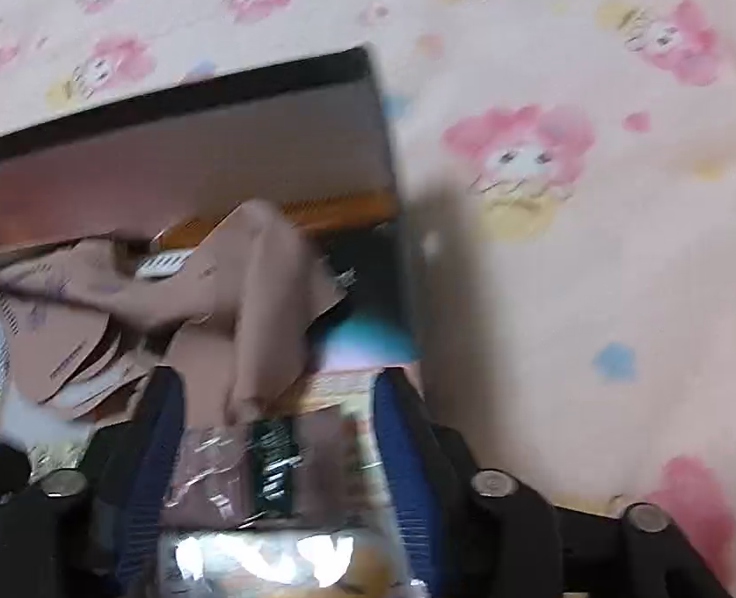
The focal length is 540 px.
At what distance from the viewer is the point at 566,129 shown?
0.28 meters

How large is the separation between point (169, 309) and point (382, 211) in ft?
0.35

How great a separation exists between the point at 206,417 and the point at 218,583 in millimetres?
63

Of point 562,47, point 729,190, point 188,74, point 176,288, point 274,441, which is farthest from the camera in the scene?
point 188,74

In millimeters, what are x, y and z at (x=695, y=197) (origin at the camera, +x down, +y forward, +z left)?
(-48, 251, -178)

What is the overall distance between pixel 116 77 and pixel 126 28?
77 millimetres

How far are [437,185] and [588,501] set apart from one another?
0.17 metres

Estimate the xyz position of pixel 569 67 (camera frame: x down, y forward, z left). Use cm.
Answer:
(-14.0, 30.5, -13.3)

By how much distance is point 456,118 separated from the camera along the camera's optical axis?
30.1cm

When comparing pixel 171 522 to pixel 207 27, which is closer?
pixel 171 522

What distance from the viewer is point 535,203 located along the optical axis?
0.871 feet

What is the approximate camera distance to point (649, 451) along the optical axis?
0.20 m

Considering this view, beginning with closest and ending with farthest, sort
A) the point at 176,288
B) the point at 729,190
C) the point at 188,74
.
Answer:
the point at 176,288 → the point at 729,190 → the point at 188,74

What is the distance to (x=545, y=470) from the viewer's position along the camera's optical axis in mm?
203

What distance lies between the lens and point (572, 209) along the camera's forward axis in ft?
0.85

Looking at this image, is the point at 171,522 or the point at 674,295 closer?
the point at 171,522

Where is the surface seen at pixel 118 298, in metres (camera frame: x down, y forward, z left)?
(0.001, 0.217, 0.107)

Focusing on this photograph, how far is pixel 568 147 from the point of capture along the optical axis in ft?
0.91

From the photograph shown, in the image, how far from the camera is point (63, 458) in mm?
202

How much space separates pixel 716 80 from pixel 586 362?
0.693 ft

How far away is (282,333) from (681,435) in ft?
0.56

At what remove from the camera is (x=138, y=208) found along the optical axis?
0.27 metres

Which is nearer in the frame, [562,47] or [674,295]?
[674,295]
